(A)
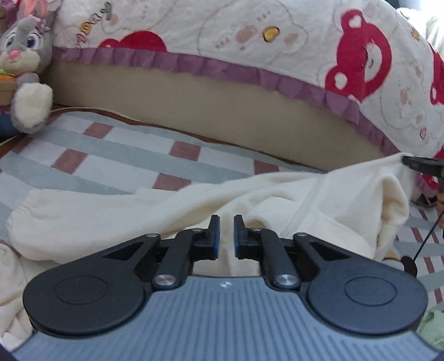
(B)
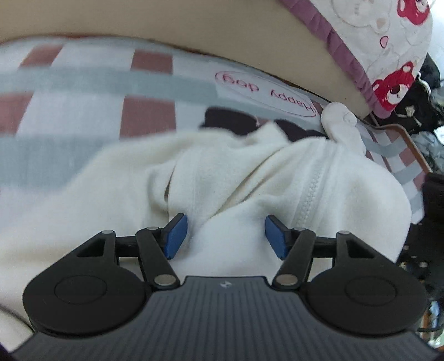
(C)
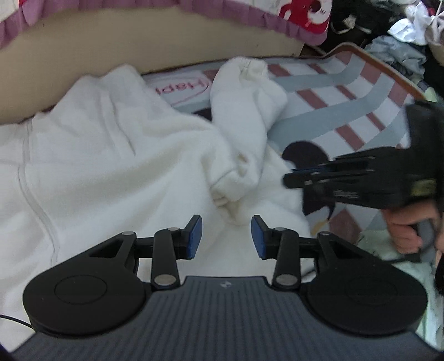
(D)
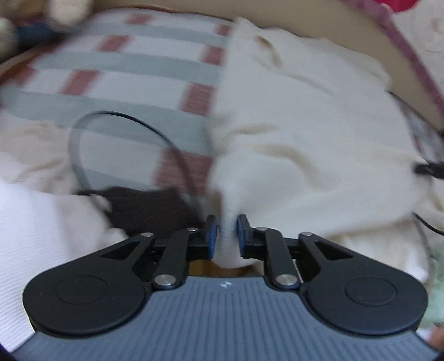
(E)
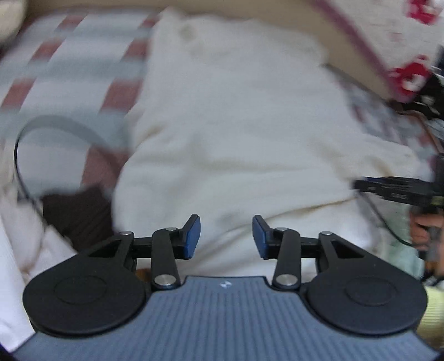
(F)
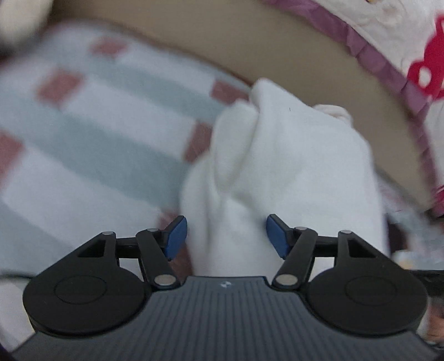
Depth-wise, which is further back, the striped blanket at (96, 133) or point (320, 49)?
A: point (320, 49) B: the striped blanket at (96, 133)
A: point (320, 49)
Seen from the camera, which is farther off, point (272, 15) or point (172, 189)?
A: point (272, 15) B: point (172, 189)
A: point (272, 15)
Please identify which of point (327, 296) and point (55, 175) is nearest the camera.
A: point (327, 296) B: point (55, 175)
A: point (327, 296)
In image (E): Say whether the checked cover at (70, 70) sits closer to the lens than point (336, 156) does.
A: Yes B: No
A: Yes
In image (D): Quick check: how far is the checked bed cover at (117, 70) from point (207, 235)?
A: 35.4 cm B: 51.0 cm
A: 35.4 cm
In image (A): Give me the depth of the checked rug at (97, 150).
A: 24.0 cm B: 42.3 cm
B: 42.3 cm
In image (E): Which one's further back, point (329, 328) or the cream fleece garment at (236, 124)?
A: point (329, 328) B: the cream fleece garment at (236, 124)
B: the cream fleece garment at (236, 124)
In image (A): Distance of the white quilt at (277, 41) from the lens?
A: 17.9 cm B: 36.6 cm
B: 36.6 cm
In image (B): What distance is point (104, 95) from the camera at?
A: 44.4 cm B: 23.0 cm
B: 23.0 cm
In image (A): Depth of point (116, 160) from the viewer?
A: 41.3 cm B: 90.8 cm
A: 41.3 cm
